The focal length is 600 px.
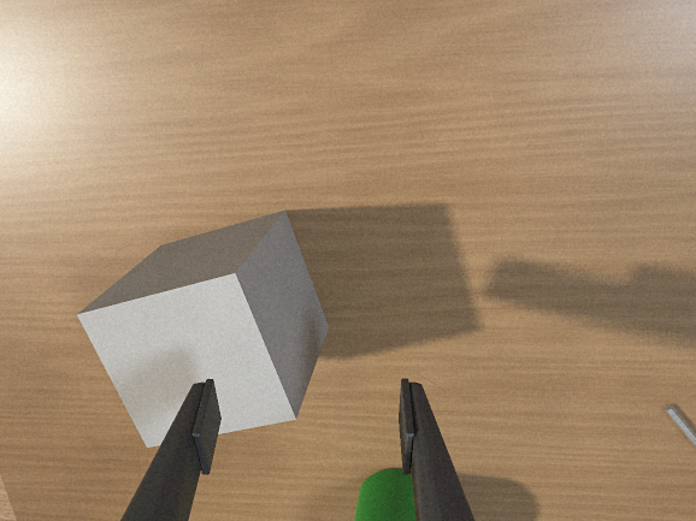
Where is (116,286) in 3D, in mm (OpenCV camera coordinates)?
(-67, 8, 173)

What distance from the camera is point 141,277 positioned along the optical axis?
0.570 feet

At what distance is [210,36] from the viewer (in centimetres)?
17.9

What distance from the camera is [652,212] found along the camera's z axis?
0.590ft

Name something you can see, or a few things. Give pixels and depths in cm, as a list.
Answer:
- block (212, 327): 15.4 cm

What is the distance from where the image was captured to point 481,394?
0.212 metres

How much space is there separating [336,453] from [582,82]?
0.156 metres

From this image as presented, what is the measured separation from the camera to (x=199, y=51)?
0.592 feet

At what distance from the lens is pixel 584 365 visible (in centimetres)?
20.2

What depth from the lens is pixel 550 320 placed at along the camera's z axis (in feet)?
0.648

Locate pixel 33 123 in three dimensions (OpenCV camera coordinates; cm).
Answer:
(-10.4, -4.5, 19.7)

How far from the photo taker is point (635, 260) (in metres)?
0.186
